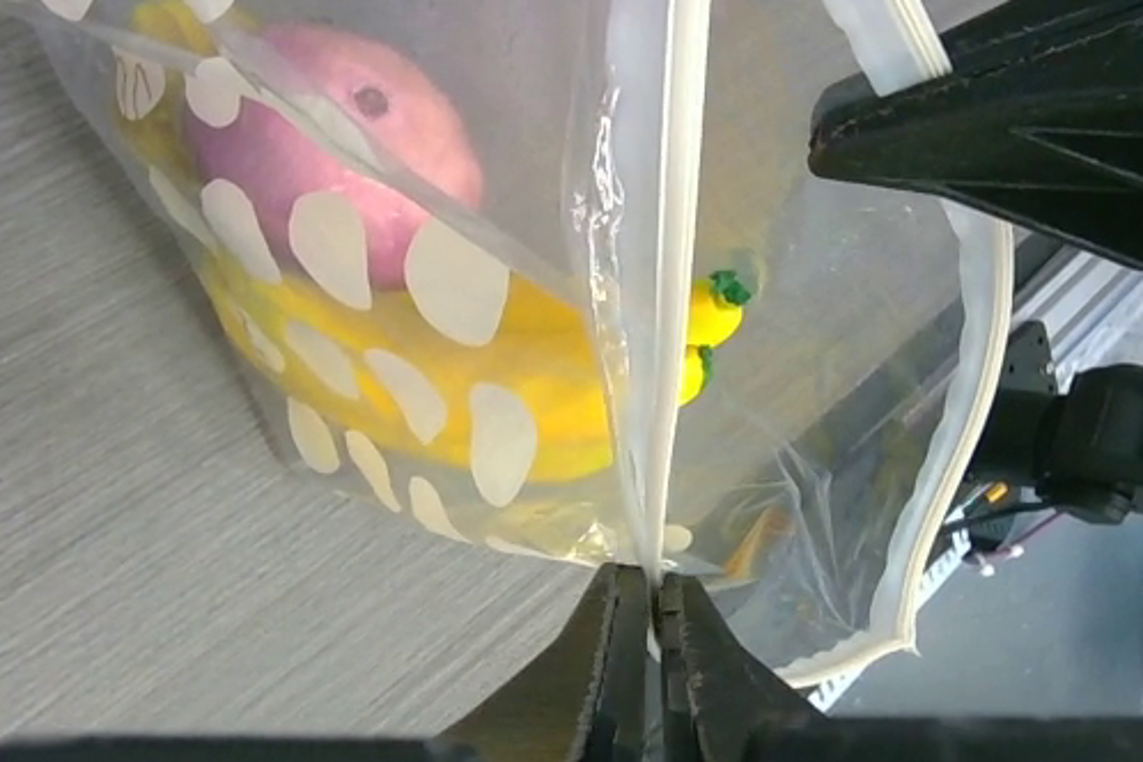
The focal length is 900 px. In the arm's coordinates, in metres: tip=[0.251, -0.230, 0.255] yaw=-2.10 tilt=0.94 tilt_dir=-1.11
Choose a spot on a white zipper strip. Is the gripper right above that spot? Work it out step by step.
White zipper strip: pixel (680, 216)
Where the gripper would land: (266, 451)
Gap right in the picture ≈ 0.001 m
Gap up in the picture ≈ 0.057 m
Picture right, in the arm's axes = (cos(yaw), sin(yaw)) = (cos(-2.10), sin(-2.10)) = (-0.505, -0.863)
Picture up, in the arm's axes = (-sin(yaw), cos(yaw)) = (0.863, -0.505)
Move = gap right · picture right + gap up · picture up = 0.001 · (-0.505, -0.863) + 0.057 · (0.863, -0.505) = (0.049, -0.030) m
Target = tip + move = (0.251, -0.230) + (0.049, -0.030) = (0.300, -0.260) m
Distance to move = √(0.049² + (-0.030)²) = 0.057 m
Lined up (within 0.02 m)? 0.057 ≥ 0.02, so no
